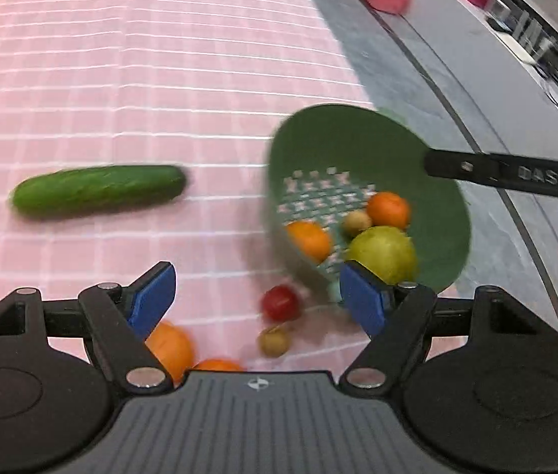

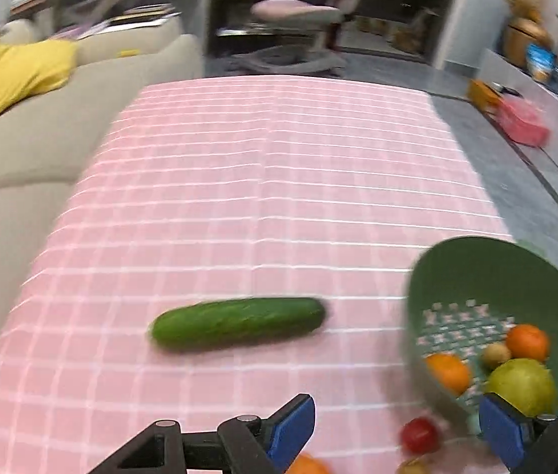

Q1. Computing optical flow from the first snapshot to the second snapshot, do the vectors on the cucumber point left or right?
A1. right

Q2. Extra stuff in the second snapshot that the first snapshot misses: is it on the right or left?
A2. left

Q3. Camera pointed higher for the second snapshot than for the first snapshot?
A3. yes

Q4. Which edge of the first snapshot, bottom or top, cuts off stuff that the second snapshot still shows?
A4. top

